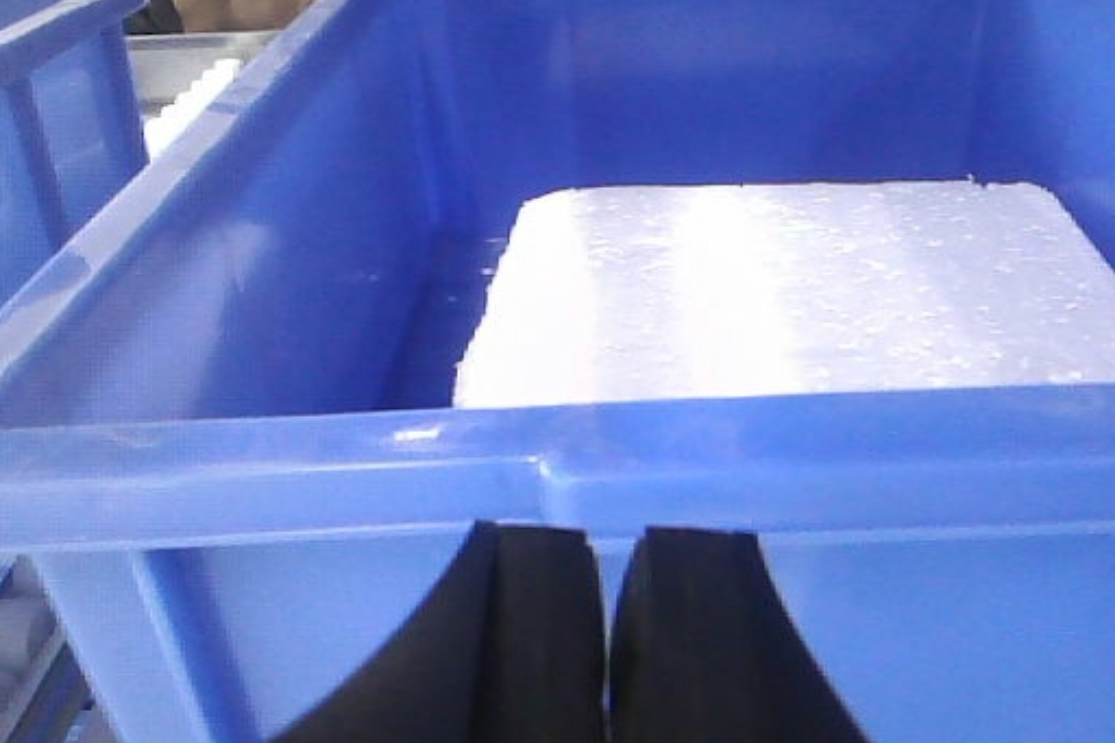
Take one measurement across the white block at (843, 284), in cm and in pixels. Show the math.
True span ≈ 23.6 cm
Edge pixels: (488, 300), (1113, 273)
Span in the image = sqrt((1113 - 488)^2 + (300 - 273)^2) = 626 px
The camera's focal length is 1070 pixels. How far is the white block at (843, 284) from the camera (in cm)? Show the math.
Depth = focal length * true span / span in the image = 1070 * 23.6 / 626 = 40.3 cm
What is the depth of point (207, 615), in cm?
20.1
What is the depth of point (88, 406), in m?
0.225
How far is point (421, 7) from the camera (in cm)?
58.2
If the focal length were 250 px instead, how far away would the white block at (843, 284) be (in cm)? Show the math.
Depth = focal length * true span / span in the image = 250 * 23.6 / 626 = 9.4 cm
